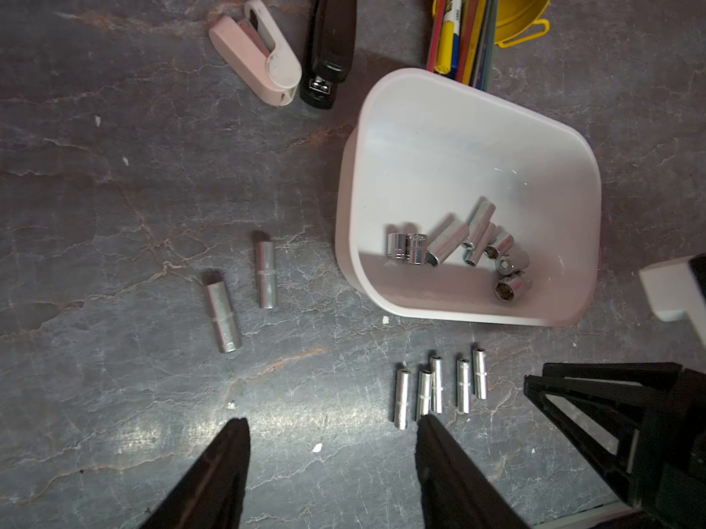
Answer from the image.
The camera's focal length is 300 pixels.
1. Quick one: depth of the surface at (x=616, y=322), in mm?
409 mm.
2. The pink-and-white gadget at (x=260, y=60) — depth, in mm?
210 mm.
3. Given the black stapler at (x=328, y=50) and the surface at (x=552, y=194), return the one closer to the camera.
The black stapler at (x=328, y=50).
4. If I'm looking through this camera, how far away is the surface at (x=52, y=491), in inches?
7.0 in.
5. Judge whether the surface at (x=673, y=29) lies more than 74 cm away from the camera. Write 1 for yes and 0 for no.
0
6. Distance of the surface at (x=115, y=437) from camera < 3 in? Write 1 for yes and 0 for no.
0
